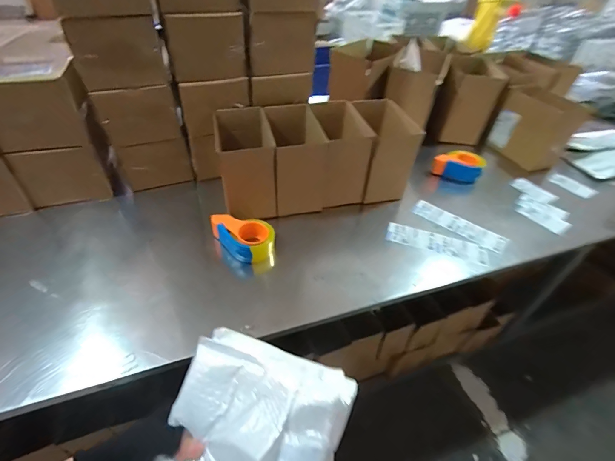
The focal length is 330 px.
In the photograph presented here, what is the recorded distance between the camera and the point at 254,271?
807 mm

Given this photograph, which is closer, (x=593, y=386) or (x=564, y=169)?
(x=564, y=169)

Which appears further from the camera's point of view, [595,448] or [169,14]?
[595,448]

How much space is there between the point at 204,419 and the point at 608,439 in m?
1.699

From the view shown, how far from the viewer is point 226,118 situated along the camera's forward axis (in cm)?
89.7

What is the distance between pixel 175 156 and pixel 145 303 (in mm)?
440

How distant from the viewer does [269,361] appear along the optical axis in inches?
15.26

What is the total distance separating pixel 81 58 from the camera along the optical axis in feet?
2.329

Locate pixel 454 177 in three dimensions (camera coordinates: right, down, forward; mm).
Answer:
(485, -173, 1081)

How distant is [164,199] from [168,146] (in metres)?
0.161

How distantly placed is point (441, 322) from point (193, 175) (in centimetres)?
92.5

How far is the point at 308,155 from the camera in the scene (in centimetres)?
81.7

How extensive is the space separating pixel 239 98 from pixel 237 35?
0.154 meters

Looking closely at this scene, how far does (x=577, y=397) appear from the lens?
141.6 cm

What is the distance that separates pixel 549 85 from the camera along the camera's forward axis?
1.174 meters

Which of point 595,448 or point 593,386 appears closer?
point 595,448

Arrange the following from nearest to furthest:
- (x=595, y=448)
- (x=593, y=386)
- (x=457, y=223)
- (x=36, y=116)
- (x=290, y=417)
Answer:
1. (x=290, y=417)
2. (x=36, y=116)
3. (x=457, y=223)
4. (x=595, y=448)
5. (x=593, y=386)

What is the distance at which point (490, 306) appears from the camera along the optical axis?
3.621 ft

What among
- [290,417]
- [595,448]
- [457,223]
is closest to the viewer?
[290,417]

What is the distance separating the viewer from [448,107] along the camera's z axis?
1196mm

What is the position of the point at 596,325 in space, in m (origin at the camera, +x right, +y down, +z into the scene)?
(1.337, 0.438, 1.517)

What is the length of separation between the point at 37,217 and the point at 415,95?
1203 millimetres

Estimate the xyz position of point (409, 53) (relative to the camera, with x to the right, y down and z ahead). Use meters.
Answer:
(0.341, -0.593, 1.097)
